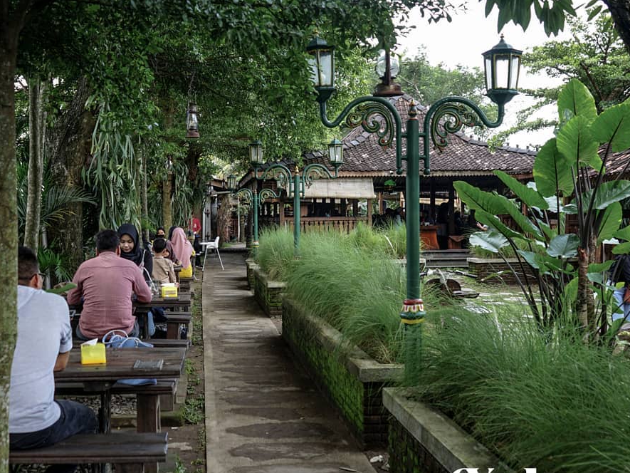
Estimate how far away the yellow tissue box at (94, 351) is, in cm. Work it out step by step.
Opposite edges: (80, 353), (106, 353)
True size ≈ 15.5 cm
Size in pixels = 106 − 80 = 26 px
Focal length ≈ 750 px
Distance from the camera = focal length × true size / size in pixels = 750 × 15.5 / 26 = 447.1 cm
